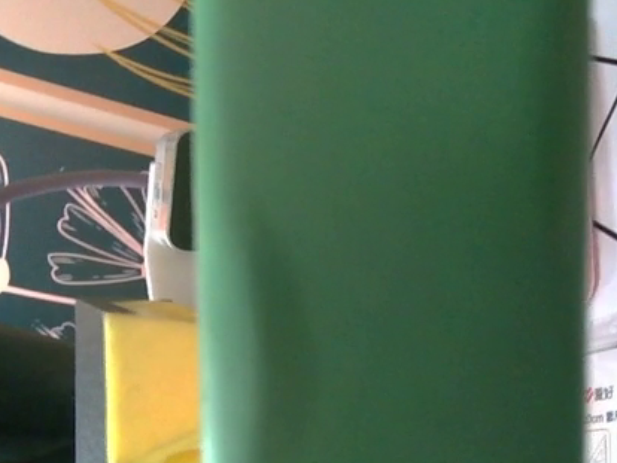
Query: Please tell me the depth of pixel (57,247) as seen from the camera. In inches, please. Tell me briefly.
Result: The depth is 24.5 inches.
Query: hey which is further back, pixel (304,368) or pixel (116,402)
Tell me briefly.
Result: Pixel (116,402) is further away.
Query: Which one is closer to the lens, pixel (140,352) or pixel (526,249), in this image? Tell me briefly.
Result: pixel (526,249)
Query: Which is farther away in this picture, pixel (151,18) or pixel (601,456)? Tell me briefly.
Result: pixel (151,18)
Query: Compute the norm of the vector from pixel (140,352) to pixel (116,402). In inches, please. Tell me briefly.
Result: My estimate is 0.4 inches.
